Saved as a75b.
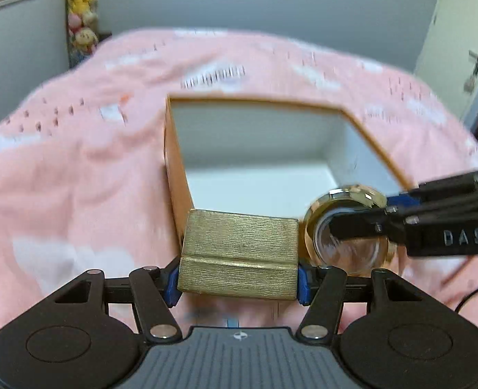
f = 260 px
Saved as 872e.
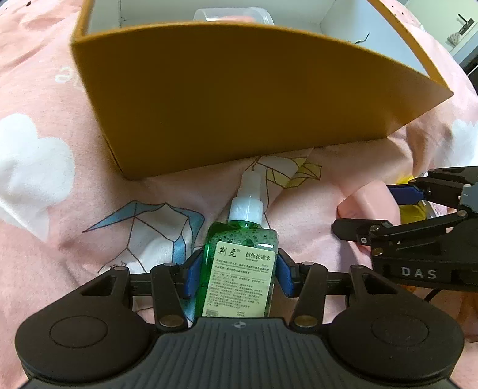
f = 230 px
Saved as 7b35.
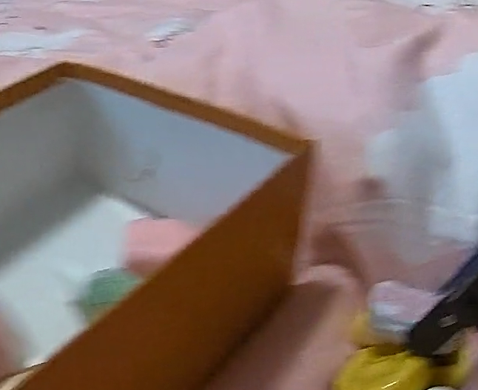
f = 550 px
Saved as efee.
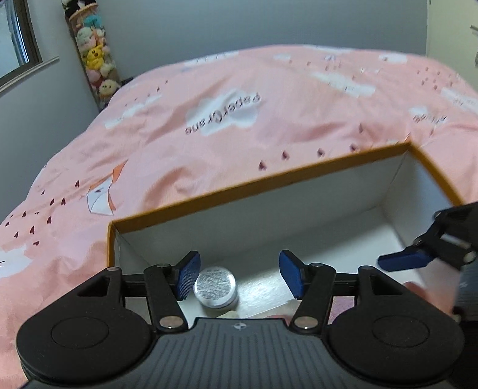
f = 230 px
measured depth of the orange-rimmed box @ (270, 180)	0.169 m.
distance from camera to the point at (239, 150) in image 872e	0.147 m.
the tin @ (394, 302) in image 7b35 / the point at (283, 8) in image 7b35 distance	0.286 m.
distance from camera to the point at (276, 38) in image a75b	1.110 m.
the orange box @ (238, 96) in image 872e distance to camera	0.092 m.
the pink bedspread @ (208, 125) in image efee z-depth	0.449 m.
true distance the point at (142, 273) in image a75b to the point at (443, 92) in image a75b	2.677 m.
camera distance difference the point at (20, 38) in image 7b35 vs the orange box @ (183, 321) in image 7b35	0.548 m.
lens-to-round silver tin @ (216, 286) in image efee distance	0.195 m.
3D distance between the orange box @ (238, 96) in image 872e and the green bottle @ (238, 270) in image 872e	0.089 m.
